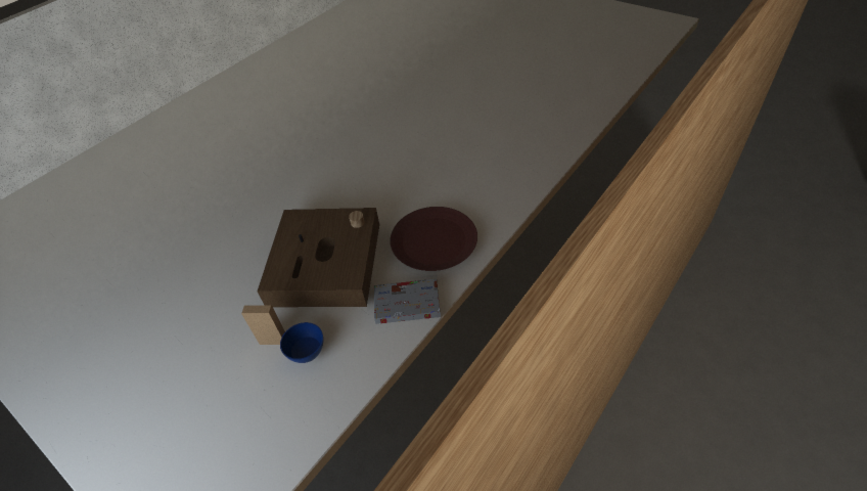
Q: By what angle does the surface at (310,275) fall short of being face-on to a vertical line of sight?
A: 0 deg
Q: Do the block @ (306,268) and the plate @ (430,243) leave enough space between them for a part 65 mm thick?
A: no
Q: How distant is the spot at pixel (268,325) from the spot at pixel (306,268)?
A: 140 mm
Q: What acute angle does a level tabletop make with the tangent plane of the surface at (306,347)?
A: 0 deg
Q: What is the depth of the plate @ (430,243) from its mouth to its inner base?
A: 10 mm
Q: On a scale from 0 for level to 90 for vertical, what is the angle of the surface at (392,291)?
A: 0 deg
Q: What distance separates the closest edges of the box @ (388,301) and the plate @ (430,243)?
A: 22 mm
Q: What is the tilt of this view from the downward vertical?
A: 42 deg
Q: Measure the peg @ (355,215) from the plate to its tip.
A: 20 mm
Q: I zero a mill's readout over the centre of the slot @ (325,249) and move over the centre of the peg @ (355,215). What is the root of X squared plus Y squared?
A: 89 mm
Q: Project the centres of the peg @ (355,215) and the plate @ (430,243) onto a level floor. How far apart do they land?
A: 152 mm
